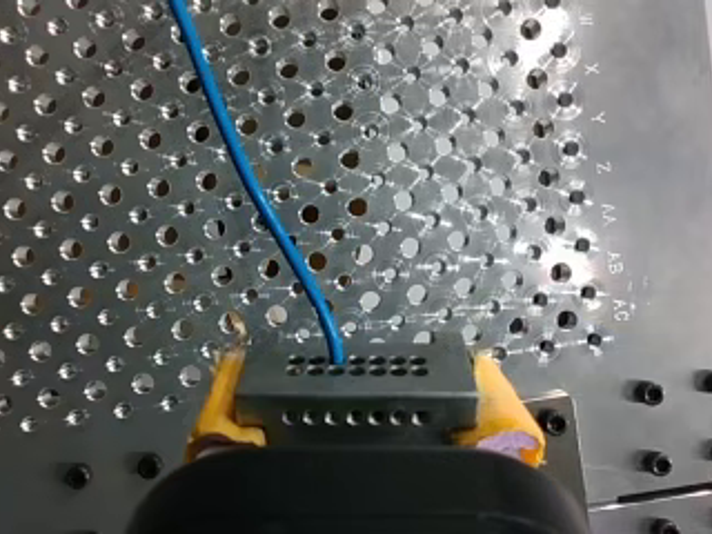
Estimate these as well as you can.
Tell me how far into the scene the point at column 52, row 159 sits, measured from the camera. (in m) Leave out the unit. 0.279
What's the length of the vector from the point at column 52, row 159 to the point at column 617, row 185? (in m) Leave out the unit. 0.234
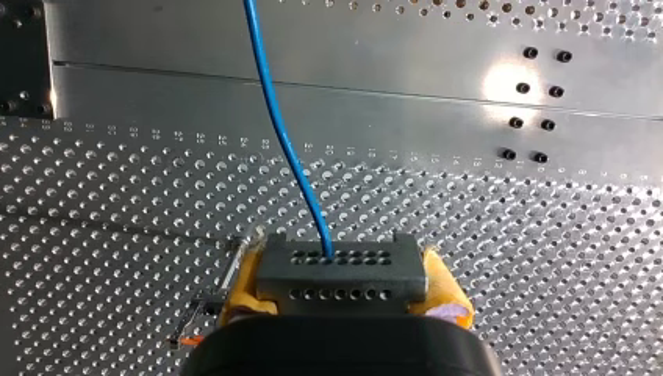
Tell me how far into the scene the point at column 641, row 350 sits, measured from the camera. (in m) Leave out the unit. 0.510
What's the length of the vector from the point at column 164, row 348 to the point at column 641, row 350? (in m) Leave out the unit. 0.514
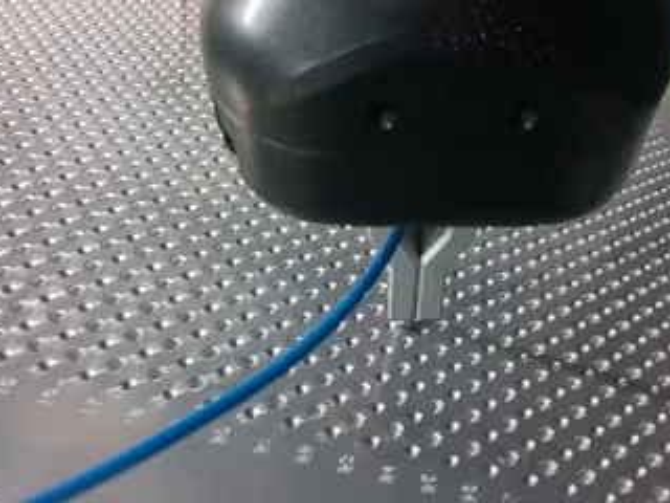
Tell me how far into the scene the point at column 317, row 292 sits, measured from the camera. (in m) Leave out the unit. 0.379
What's the length of the vector from the point at column 539, row 453 to the point at column 547, row 336? (in m) Leave out the unit. 0.088
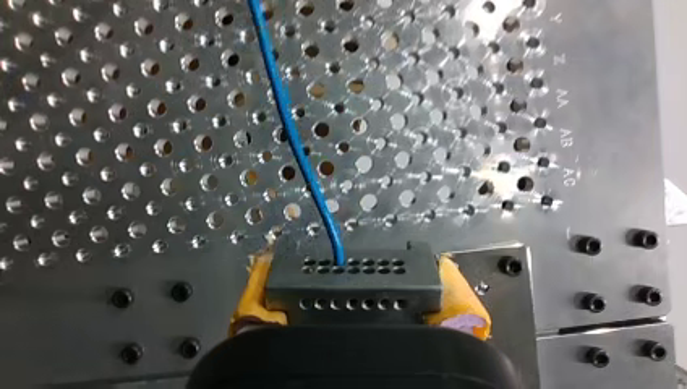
Tell me how far into the scene the point at column 399, row 122 sits, measured from the camera. (in m) Leave out the unit. 0.247
What's the length of the vector from the point at column 378, row 135 to the point at column 28, row 98? (in m) Leave out the unit. 0.176
